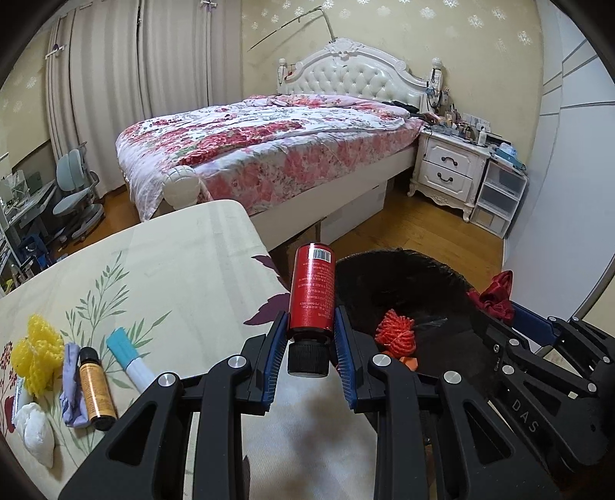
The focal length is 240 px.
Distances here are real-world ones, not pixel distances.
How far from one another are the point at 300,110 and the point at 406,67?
1.179m

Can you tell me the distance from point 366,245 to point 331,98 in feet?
3.700

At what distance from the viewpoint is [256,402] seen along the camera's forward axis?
0.062 metres

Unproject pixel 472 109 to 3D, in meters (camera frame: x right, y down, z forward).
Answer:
(1.332, -1.215, 1.274)

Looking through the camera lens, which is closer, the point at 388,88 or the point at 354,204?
the point at 354,204

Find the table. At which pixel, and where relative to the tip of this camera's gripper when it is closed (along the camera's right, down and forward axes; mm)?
(184, 269), offset (-127, -24, 87)

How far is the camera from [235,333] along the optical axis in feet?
0.550

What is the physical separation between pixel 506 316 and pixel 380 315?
25.7 cm

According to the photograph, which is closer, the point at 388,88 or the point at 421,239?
the point at 421,239

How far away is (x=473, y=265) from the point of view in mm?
1120

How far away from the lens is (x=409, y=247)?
4.077ft

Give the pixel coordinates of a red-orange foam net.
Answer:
(395, 334)

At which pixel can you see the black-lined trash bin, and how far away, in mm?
(430, 277), 331 mm

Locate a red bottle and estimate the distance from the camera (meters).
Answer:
[312, 294], 0.112 meters

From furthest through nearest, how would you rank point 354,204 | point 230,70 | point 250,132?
point 230,70
point 354,204
point 250,132

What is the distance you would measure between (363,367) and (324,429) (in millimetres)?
82

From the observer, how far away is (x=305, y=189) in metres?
0.815

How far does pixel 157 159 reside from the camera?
0.516 m

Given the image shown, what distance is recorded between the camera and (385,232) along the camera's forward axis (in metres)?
1.337

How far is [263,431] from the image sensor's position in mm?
115

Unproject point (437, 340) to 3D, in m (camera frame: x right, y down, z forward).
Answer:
(0.196, 0.126, 0.307)
